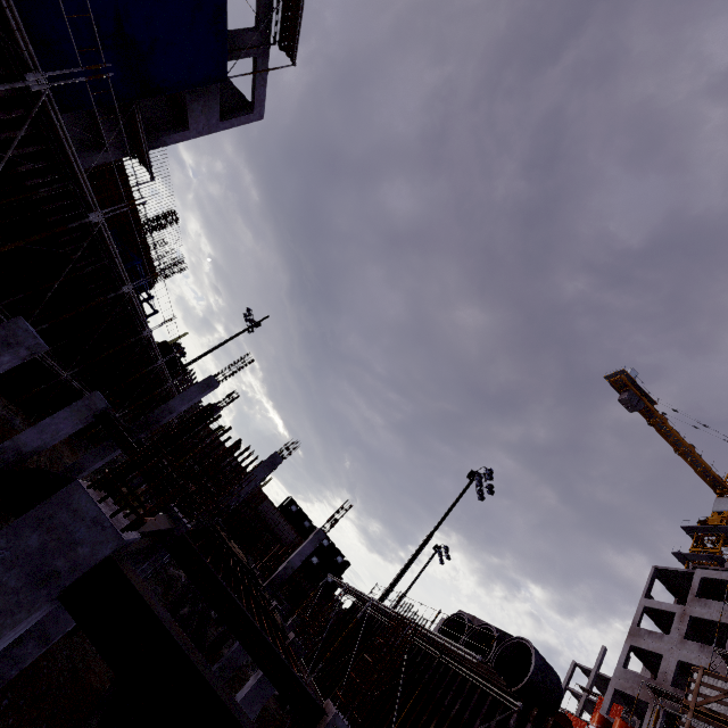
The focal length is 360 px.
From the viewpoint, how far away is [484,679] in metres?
10.7

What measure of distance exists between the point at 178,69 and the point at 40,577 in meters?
18.3

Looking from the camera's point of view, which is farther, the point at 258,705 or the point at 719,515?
the point at 719,515

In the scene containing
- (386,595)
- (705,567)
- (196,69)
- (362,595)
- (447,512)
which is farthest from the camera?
(705,567)

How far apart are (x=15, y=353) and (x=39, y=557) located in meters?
7.01

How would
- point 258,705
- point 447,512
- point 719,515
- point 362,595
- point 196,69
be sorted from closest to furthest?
point 258,705 → point 196,69 → point 362,595 → point 447,512 → point 719,515

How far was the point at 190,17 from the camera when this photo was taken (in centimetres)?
1322

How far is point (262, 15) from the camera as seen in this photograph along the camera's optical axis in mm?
16703

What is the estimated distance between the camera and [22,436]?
10820 mm

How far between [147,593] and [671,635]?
45.0 m

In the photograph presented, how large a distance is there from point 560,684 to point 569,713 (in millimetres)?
64817

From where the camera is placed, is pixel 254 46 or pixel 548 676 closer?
pixel 548 676

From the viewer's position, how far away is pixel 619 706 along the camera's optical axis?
49.8m

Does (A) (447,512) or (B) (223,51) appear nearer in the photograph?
(B) (223,51)

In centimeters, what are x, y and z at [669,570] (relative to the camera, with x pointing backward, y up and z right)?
(-3609, -2047, 3028)

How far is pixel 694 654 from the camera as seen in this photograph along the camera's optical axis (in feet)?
94.5

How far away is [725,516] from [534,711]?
199ft

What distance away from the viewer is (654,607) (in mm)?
33906

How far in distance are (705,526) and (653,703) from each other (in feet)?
98.6

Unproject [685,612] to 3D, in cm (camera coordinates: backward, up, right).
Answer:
(-3172, -2166, 2800)

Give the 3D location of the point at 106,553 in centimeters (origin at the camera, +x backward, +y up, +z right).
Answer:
(-271, -141, -191)

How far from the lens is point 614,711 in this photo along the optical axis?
49.7 metres

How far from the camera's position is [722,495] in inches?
2034
